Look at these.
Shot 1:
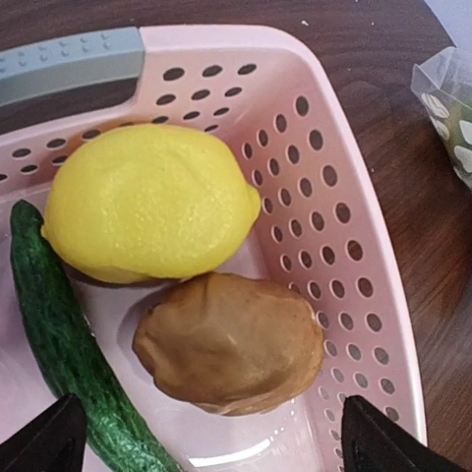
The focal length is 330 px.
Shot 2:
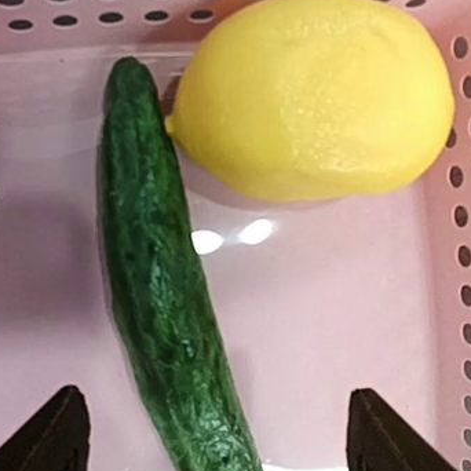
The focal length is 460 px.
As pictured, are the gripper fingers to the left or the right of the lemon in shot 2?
left
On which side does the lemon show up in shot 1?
left
